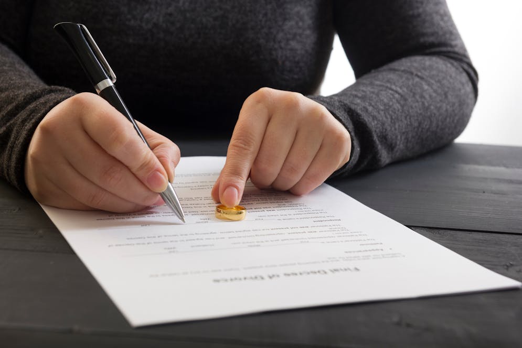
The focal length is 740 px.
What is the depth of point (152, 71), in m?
0.690
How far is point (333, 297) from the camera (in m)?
0.348
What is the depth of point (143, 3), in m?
0.681
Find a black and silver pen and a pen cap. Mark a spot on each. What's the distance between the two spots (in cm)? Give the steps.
Black and silver pen: at (106, 86), depth: about 45.7 cm
Pen cap: at (82, 51), depth: about 46.3 cm
Gap across the image: about 2.8 cm
Depth gap = 46.3 - 45.7 = 0.6 cm
Total distance = sqrt(gap across the image^2 + depth gap^2) = sqrt(2.8^2 + 0.6^2) = 2.9 cm
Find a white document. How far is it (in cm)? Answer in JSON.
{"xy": [259, 252], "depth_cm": 38.7}
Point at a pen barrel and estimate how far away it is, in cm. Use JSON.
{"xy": [120, 107], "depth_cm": 45.3}
